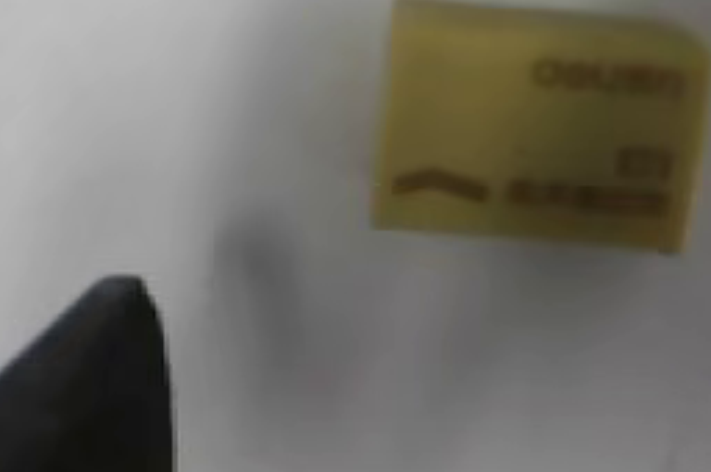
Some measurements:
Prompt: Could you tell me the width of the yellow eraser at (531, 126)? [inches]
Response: 1.2

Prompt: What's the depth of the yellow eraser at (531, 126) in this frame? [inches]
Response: 5.1

